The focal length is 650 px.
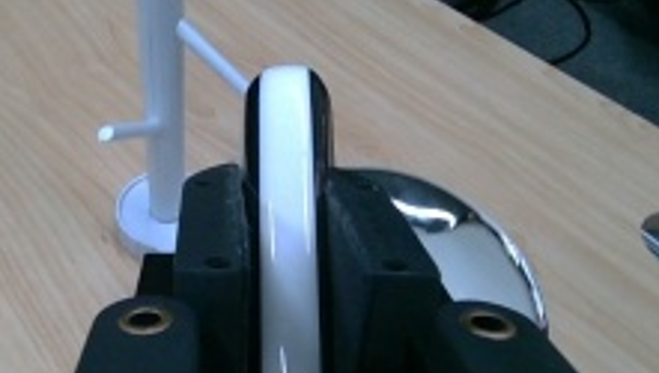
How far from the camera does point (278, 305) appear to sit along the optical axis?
91 mm

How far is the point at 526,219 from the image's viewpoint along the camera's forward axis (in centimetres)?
41.0

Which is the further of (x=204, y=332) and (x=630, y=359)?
(x=630, y=359)

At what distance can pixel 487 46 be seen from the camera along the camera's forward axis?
525mm

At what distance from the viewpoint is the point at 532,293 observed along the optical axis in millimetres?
244

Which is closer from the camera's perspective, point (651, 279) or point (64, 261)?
point (64, 261)

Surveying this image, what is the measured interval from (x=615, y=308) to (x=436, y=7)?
0.933ft

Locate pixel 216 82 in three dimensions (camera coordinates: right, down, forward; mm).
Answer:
(-81, -74, 456)

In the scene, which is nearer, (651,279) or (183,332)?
(183,332)

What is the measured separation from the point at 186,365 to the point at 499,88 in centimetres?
45.8

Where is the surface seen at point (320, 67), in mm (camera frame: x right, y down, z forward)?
(-8, -87, 482)

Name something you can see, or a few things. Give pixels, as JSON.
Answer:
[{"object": "white ring", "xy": [287, 276]}]

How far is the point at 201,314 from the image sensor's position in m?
0.077

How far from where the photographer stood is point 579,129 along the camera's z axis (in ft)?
1.549

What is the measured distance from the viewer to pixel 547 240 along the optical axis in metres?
0.400

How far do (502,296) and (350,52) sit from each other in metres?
0.283

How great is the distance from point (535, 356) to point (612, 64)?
1.768 metres

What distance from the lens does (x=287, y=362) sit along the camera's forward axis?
3.49 inches
